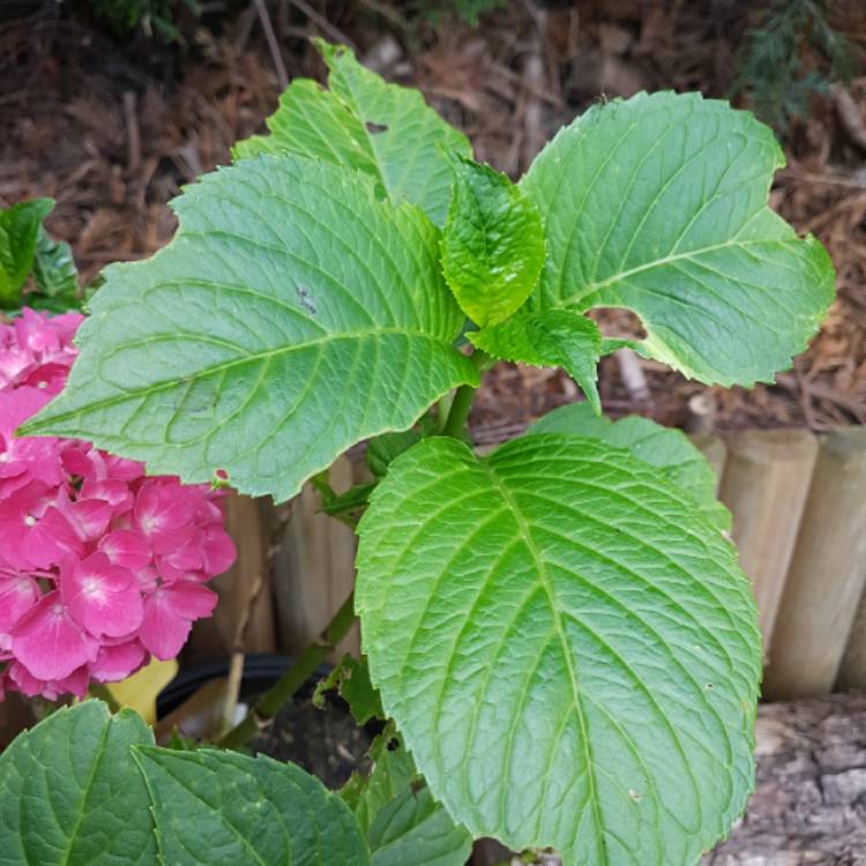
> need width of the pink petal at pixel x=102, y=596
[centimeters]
3.3
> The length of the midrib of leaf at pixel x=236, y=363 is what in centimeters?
13.3
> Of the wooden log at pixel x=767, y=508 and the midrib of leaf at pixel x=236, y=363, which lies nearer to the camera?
midrib of leaf
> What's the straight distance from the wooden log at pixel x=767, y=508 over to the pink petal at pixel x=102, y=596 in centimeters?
47.1
